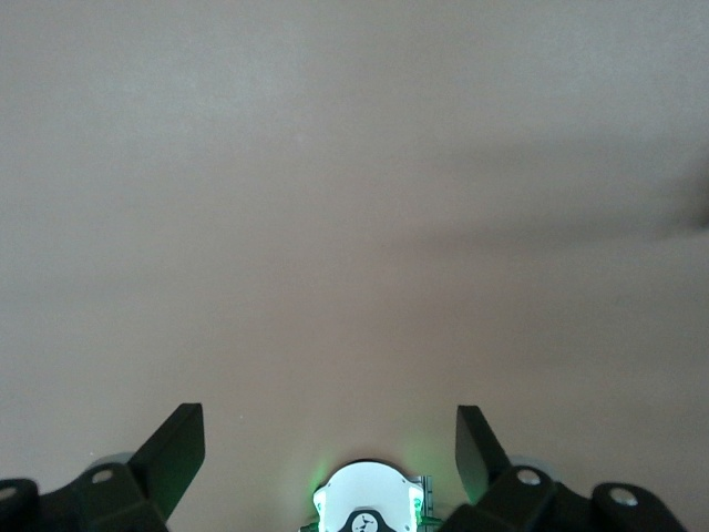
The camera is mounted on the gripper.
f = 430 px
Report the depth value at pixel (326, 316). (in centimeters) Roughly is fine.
61 cm
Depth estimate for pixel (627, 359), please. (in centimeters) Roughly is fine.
62 cm
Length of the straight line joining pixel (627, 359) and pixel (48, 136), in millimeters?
852 mm
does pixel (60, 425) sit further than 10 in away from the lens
Yes
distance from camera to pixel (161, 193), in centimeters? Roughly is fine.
57 cm
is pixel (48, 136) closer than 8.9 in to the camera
No
